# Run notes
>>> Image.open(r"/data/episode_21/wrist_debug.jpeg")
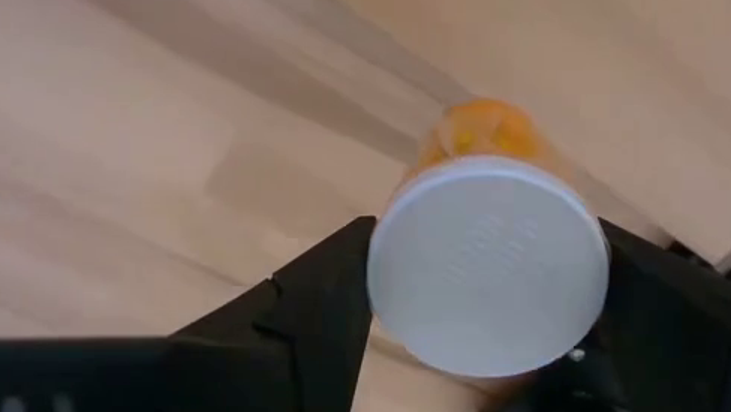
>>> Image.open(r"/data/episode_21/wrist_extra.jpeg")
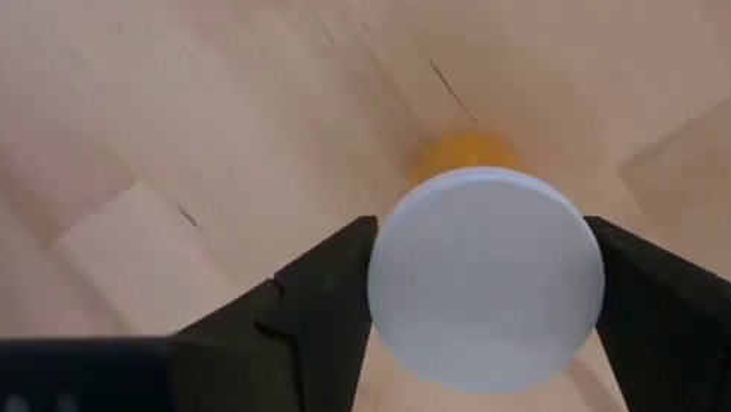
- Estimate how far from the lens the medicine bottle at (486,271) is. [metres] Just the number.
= 0.087
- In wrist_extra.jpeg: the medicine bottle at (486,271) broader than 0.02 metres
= Yes.
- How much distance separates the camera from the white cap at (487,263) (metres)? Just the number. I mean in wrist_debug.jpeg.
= 0.089
